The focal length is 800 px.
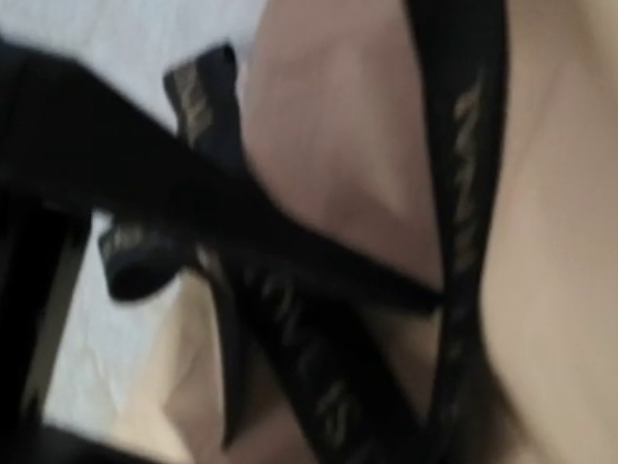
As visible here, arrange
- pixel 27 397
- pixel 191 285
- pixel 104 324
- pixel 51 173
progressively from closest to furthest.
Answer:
pixel 51 173 → pixel 27 397 → pixel 191 285 → pixel 104 324

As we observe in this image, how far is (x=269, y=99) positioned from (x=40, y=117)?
75 mm

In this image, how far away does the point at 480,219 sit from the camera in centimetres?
12.7

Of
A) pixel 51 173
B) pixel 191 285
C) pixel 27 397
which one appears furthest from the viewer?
pixel 191 285

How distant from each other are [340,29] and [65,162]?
0.243ft

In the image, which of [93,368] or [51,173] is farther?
[93,368]

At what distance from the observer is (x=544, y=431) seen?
0.410 ft

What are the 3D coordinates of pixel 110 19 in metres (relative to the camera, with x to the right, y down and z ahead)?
(-0.089, -0.094, 0.348)

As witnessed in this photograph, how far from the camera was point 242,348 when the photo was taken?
18.4cm

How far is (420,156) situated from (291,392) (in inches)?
2.20

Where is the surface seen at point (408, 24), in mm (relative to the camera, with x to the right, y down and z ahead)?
(18, -38, 143)

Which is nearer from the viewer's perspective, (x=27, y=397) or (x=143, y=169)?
(x=143, y=169)

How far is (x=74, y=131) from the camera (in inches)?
4.57

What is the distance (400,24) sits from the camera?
0.155 meters

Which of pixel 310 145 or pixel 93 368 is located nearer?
pixel 310 145

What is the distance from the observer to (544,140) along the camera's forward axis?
12.1 cm

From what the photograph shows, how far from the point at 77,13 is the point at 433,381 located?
0.308m

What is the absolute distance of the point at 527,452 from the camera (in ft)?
0.416

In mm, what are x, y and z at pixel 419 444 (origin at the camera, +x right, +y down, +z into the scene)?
(20, 38, 140)

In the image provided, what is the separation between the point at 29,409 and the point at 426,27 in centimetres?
10.7

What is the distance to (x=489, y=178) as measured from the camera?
127mm

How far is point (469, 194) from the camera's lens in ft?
0.424

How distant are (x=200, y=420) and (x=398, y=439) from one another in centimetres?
6.2
